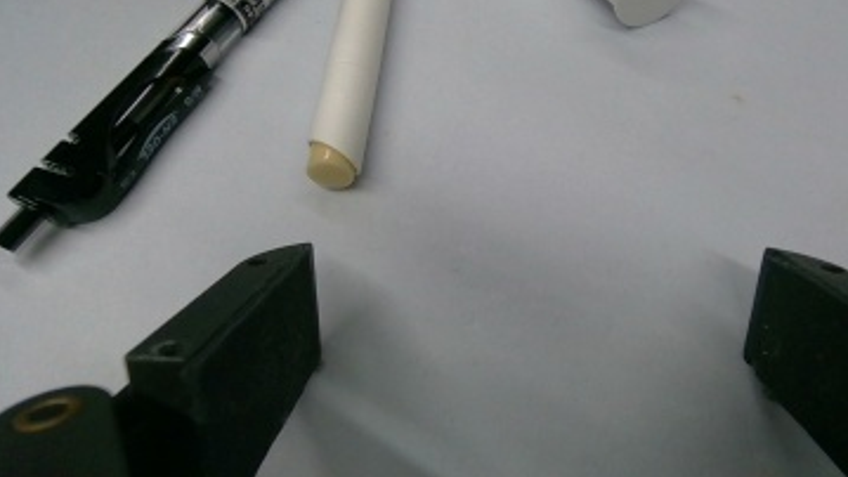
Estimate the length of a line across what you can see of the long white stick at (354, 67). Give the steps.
Physical size: about 1.1 cm
Edge pixels: (330, 62), (378, 72)
Size in pixels = sqrt((378 - 330)^2 + (72 - 62)^2) = 49 px
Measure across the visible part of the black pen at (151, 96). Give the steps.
Physical size: about 1.5 cm
Edge pixels: (129, 74), (178, 122)
Size in pixels = sqrt((178 - 129)^2 + (122 - 74)^2) = 69 px
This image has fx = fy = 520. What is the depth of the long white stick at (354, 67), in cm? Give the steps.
Distance from the camera = focal length * physical size / size in pixels = 520 * 1.1 / 49 = 11.7 cm
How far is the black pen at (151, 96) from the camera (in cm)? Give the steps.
Distance from the camera = focal length * physical size / size in pixels = 520 * 1.5 / 69 = 11.3 cm
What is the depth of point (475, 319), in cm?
10.3
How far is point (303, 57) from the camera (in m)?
0.14
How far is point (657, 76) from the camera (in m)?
0.14
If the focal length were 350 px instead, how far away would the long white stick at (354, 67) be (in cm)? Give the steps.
Distance from the camera = focal length * physical size / size in pixels = 350 * 1.1 / 49 = 7.9 cm
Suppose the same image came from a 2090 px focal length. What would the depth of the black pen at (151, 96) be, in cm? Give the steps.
Distance from the camera = focal length * physical size / size in pixels = 2090 * 1.5 / 69 = 45.4 cm
